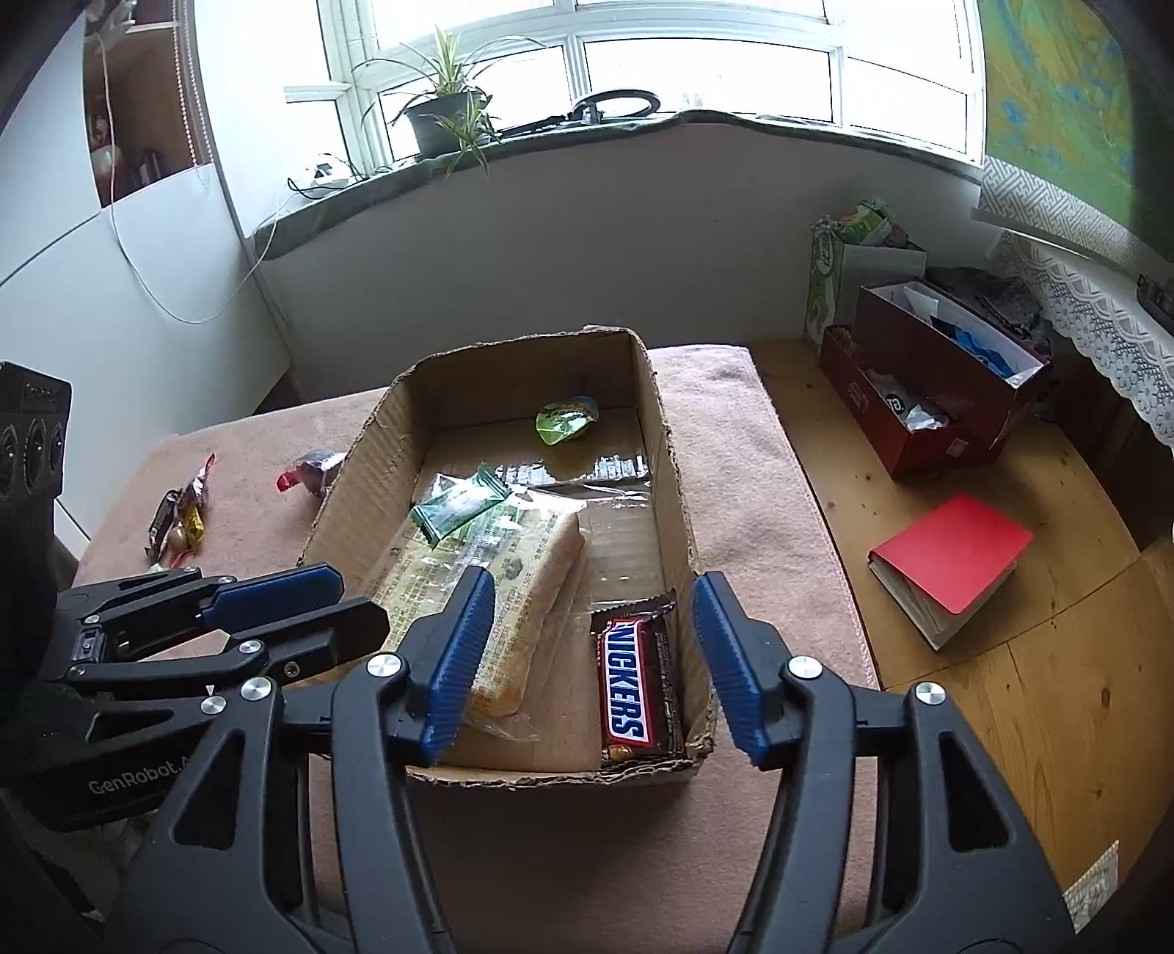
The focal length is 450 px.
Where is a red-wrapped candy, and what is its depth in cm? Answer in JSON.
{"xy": [312, 470], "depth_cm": 28.0}
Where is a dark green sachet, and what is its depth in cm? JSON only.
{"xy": [459, 503], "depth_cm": 20.5}
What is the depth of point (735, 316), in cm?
81.0
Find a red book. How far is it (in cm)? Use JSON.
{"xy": [950, 561], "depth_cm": 38.6}
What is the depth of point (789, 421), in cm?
66.0
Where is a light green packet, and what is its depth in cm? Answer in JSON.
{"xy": [565, 418], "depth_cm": 28.2}
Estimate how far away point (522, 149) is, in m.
0.591
